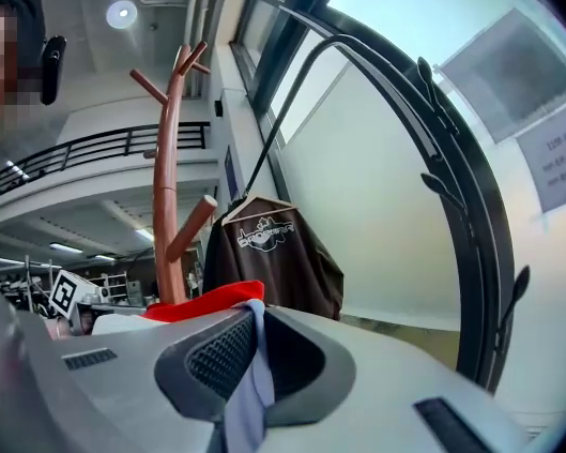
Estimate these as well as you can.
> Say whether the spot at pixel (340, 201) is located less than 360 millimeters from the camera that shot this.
No
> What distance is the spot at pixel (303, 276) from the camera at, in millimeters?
761 millimeters
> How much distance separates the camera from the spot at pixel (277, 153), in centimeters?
128.0 centimeters
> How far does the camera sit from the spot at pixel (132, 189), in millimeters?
1579 millimeters
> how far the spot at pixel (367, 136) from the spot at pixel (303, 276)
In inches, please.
28.2 inches
